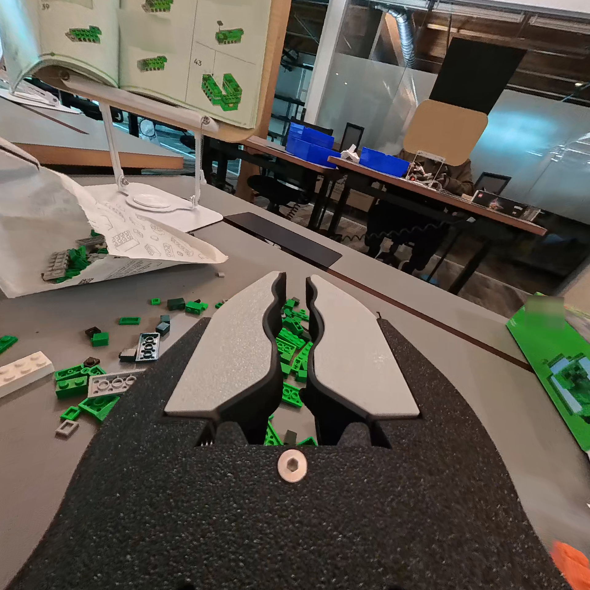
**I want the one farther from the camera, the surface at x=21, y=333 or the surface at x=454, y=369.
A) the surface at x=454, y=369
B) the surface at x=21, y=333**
A

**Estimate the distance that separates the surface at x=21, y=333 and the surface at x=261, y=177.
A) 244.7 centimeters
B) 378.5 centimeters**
A

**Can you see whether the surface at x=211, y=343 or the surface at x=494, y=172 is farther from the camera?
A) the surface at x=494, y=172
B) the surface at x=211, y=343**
A

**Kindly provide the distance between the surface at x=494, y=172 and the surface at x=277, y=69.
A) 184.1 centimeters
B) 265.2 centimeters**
B

